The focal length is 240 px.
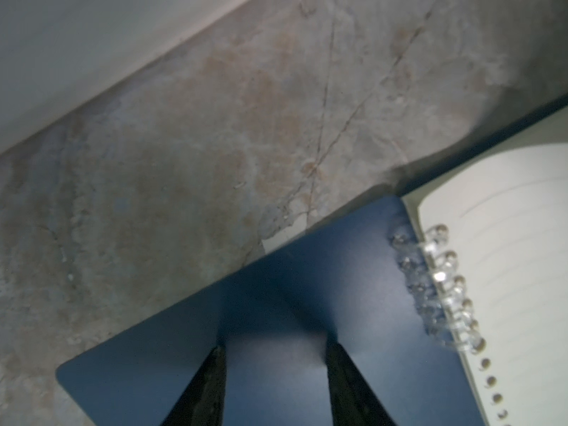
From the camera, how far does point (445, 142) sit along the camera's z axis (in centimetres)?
8.1

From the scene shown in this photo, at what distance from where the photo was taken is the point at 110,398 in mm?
99

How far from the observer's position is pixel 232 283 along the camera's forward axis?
0.292ft

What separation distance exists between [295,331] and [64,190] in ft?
0.318

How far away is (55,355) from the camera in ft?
0.315

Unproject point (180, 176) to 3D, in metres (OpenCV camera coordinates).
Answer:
(-0.036, -0.011, 0.081)

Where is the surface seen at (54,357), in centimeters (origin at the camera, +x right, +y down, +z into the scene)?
(-9.7, 5.7, 9.6)

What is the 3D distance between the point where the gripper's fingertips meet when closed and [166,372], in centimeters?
4.7

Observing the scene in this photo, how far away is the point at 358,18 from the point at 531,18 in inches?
2.00

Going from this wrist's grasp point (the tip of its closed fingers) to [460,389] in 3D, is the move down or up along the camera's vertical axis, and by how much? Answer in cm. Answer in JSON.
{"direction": "down", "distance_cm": 2.0}

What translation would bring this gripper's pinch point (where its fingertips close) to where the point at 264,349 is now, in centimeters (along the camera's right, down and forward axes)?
(-0.5, 0.0, 0.1)

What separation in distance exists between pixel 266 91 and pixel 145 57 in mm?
36

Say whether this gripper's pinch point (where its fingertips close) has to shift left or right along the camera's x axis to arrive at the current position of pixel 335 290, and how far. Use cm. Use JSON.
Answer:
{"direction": "right", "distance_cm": 2.3}

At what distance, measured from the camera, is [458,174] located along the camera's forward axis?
0.270ft

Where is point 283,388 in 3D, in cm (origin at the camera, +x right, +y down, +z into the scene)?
(-0.1, 7.0, 10.1)

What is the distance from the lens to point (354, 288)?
0.092 meters

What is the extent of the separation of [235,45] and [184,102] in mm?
22

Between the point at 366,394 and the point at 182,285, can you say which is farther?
the point at 182,285

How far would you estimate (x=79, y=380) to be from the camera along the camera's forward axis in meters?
0.097

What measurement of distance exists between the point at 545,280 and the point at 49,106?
0.596ft

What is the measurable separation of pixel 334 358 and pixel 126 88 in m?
0.108

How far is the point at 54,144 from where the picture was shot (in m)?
0.076

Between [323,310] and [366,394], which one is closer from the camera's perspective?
[366,394]

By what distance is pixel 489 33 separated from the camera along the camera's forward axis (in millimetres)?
74
